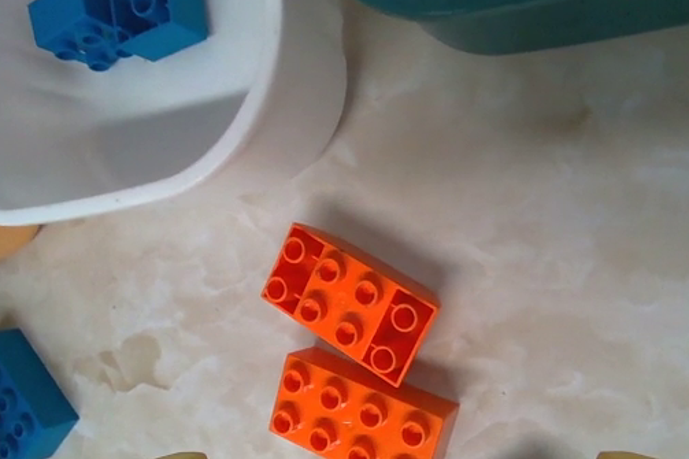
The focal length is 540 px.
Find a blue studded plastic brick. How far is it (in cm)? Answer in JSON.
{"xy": [19, 400], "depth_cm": 25.7}
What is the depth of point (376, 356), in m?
0.18
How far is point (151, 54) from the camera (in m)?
0.23
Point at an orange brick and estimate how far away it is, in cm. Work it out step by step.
Location: (385, 433)
Opposite edges: (279, 389), (443, 455)
Apparent span = √((443 − 279)² + (455 − 389)²) = 177 px
True span ≈ 6.5 cm
Distance from the camera = focal length × true span ÷ apparent span = 540 × 6.5 ÷ 177 = 19.8 cm
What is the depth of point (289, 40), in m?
0.15
